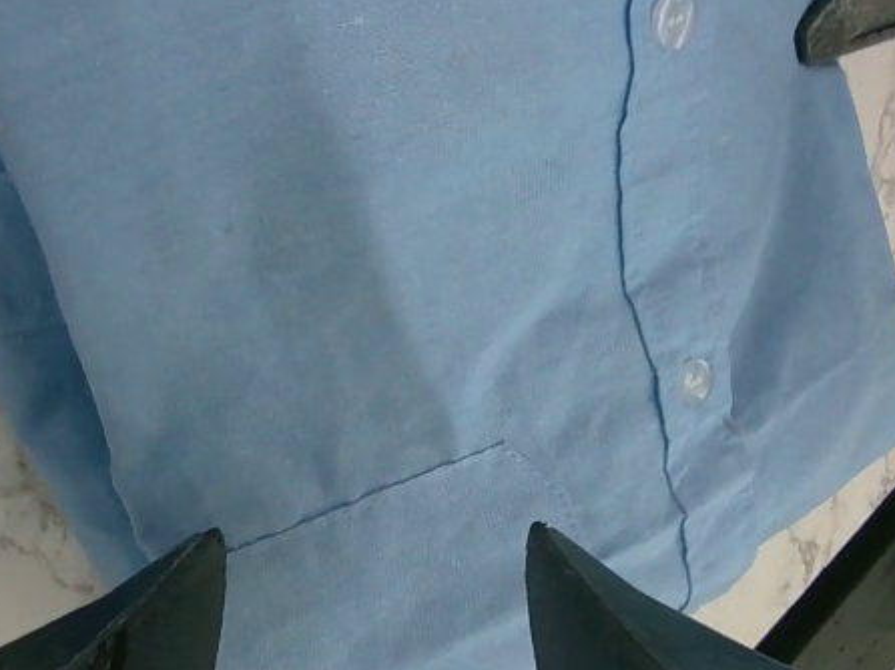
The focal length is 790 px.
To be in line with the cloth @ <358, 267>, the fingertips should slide 0.3 centimeters to the left.
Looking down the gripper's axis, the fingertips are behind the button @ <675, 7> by 14.1 centimeters.
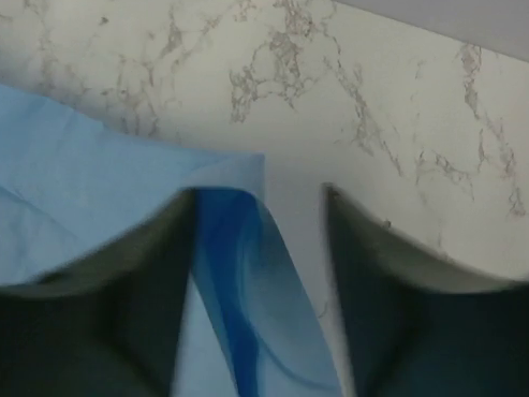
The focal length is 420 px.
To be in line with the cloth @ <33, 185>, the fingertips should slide 18.3 centimeters to the left.
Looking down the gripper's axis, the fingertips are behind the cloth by 10.9 centimeters.
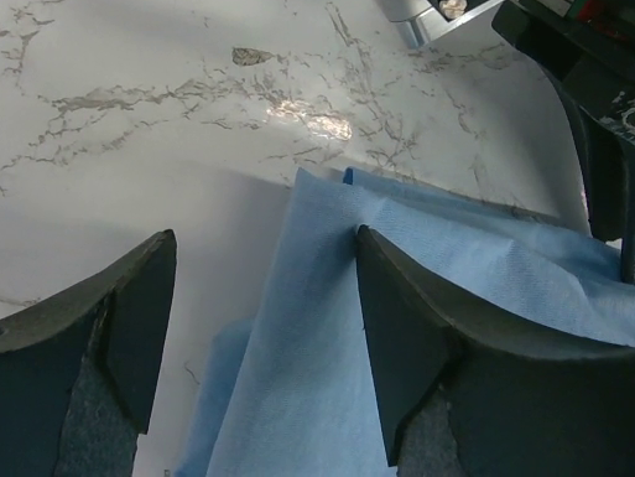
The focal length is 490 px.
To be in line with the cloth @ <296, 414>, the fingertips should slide 1.0 centimeters to the right.
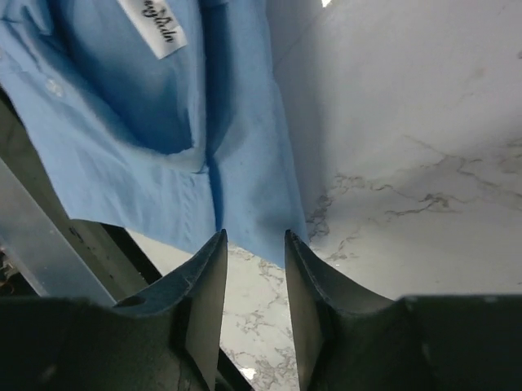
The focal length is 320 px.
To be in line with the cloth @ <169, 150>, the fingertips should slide 4.6 centimeters to the left.
